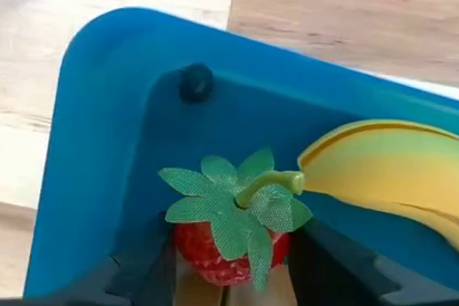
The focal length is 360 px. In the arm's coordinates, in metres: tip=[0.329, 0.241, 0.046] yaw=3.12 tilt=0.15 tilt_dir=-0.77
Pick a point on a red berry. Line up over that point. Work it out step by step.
Red berry: pixel (225, 273)
Where the gripper would land: (236, 223)
Offset right in the image ≈ -0.003 m
Offset up in the image ≈ -0.006 m
Image right, in the arm's axes = (cos(yaw), sin(yaw)) = (cos(3.12), sin(3.12)) = (-1.000, 0.022)
Image up, in the arm's axes = (-sin(yaw), cos(yaw)) = (-0.022, -1.000)
Move = offset right × image right + offset up × image up = -0.003 × (-1.000, 0.022) + (-0.006) × (-0.022, -1.000) = (0.003, 0.006) m
Target = tip + move = (0.329, 0.241) + (0.003, 0.006) = (0.332, 0.247) m
Distance to move = √(0.003² + 0.006²) = 0.007 m
Lined up to begin with (within 0.02 m)? 0.007 < 0.02, so yes
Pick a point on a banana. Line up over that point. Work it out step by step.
Banana: pixel (397, 166)
Where the gripper would land: (236, 223)
Offset right in the image ≈ 0.053 m
Offset up in the image ≈ 0.013 m
Image right, in the arm's axes = (cos(yaw), sin(yaw)) = (cos(3.12), sin(3.12)) = (-1.000, 0.022)
Image up, in the arm's axes = (-sin(yaw), cos(yaw)) = (-0.022, -1.000)
Move = offset right × image right + offset up × image up = 0.053 × (-1.000, 0.022) + 0.013 × (-0.022, -1.000) = (-0.053, -0.012) m
Target = tip + move = (0.329, 0.241) + (-0.053, -0.012) = (0.276, 0.229) m
Distance to move = √((-0.053)² + (-0.012)²) = 0.054 m
Lined up to begin with (within 0.02 m)? 0.054 ≥ 0.02, so no
